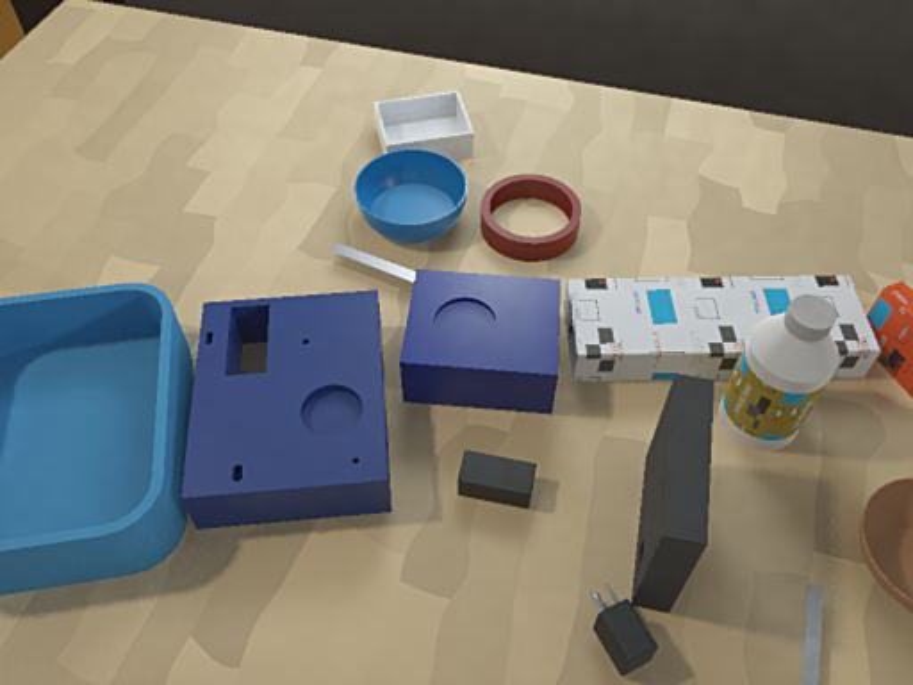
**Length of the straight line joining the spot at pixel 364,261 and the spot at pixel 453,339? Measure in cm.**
roughly 14.0 cm

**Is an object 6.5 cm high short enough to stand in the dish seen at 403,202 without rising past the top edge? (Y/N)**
N

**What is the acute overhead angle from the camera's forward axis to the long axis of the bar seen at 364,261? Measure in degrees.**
roughly 64 deg

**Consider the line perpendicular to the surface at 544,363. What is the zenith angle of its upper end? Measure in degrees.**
roughly 0 deg

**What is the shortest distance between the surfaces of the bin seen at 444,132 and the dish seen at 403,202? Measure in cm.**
roughly 1.6 cm

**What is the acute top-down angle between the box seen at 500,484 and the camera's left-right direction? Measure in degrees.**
roughly 13 deg

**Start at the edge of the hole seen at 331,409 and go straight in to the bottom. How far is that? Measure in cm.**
roughly 0.8 cm

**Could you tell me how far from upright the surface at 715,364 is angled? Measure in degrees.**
roughly 0 deg

